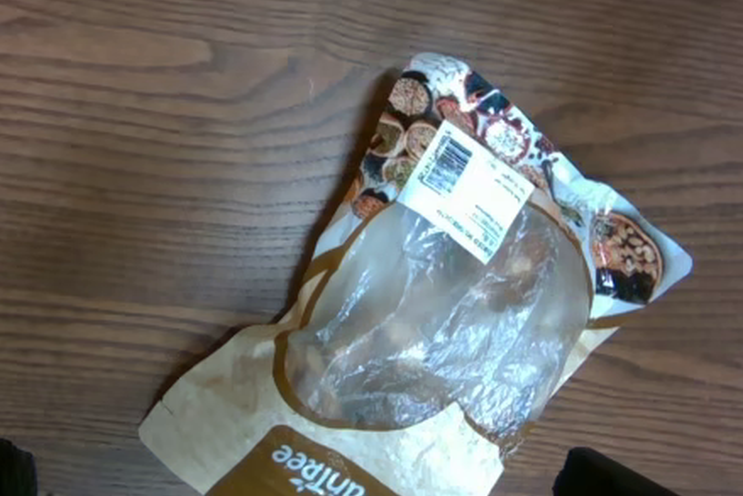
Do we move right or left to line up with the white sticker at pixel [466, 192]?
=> right
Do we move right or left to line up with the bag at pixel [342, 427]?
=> right
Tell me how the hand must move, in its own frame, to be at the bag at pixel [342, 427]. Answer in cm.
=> 2.2 right / 7.9 down / 10.2 forward
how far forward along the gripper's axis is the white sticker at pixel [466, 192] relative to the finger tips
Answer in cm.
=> 13.9
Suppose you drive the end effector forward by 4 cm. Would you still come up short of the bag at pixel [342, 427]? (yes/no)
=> yes
